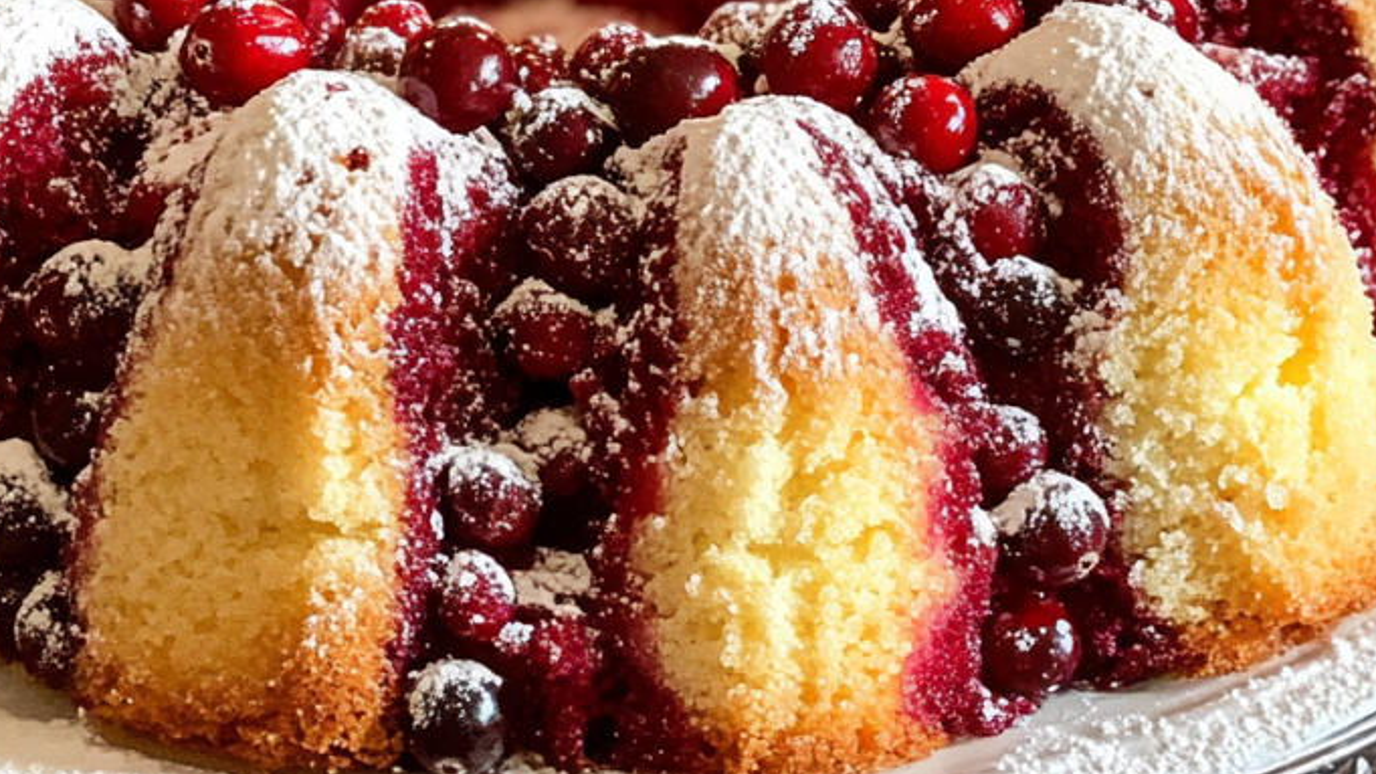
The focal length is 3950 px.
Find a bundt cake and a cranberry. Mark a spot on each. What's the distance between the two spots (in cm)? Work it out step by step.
Bundt cake: at (574, 178), depth ≈ 48.4 cm
Cranberry: at (241, 49), depth ≈ 49.3 cm
Difference in the image plane ≈ 4.5 cm
Depth difference = 49.3 - 48.4 = 0.9 cm
Total distance = √(difference in the image plane² + depth difference²) = √(4.5² + 0.9²) = 4.6 cm
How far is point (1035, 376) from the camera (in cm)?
48.7
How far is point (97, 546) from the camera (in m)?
0.48
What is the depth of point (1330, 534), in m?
0.49
